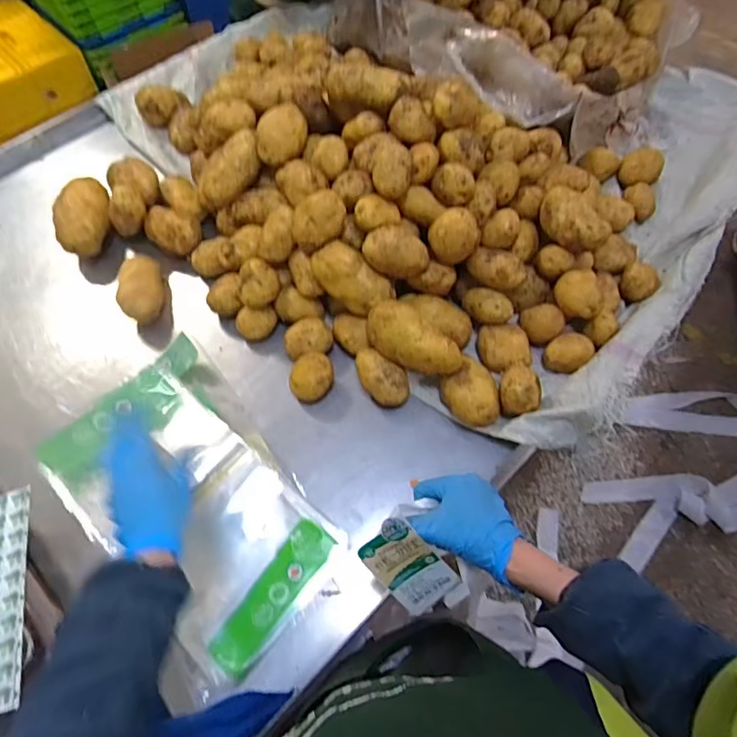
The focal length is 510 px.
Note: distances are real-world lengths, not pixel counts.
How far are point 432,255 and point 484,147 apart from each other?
21.6 cm

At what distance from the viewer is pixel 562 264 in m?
0.72

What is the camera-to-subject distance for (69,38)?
5.801 ft

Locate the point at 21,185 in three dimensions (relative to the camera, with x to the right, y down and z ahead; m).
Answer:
(-0.687, -0.365, 0.994)

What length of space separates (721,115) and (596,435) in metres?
0.71

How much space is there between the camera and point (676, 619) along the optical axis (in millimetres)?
410

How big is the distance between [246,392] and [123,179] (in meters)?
0.46

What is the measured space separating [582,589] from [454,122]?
61.7 cm

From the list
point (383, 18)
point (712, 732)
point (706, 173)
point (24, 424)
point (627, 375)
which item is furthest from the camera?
point (383, 18)

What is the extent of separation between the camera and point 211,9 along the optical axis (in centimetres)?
181.7

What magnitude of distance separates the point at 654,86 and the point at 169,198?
0.96 metres

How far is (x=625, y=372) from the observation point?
2.220ft

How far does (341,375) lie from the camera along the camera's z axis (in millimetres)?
774

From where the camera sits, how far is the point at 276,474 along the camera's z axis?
0.69 m

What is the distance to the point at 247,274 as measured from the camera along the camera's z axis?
2.449 ft

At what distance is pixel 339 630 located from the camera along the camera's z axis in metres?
0.61

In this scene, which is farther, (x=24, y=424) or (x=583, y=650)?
(x=24, y=424)

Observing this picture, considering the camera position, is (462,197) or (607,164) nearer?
(462,197)

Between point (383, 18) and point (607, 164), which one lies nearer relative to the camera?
point (607, 164)

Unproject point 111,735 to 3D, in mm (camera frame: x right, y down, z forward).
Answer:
(-179, 254, 366)

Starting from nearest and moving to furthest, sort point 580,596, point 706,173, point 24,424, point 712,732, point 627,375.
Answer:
1. point 712,732
2. point 580,596
3. point 627,375
4. point 24,424
5. point 706,173

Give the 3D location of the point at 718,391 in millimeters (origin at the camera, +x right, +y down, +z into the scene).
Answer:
(1020, 63, 1481)

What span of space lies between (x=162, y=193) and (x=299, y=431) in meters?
0.52
